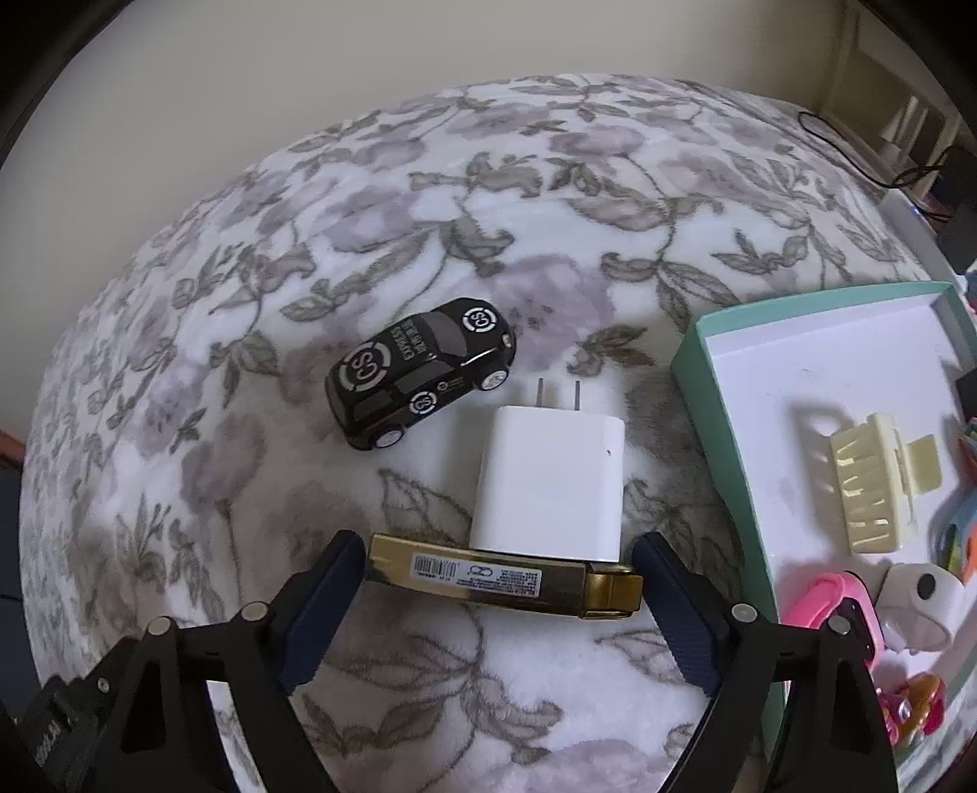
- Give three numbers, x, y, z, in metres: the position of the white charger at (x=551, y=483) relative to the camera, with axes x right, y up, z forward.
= (0.015, -0.014, 0.100)
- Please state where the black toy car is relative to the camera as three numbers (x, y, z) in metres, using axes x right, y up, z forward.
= (-0.021, 0.022, 0.117)
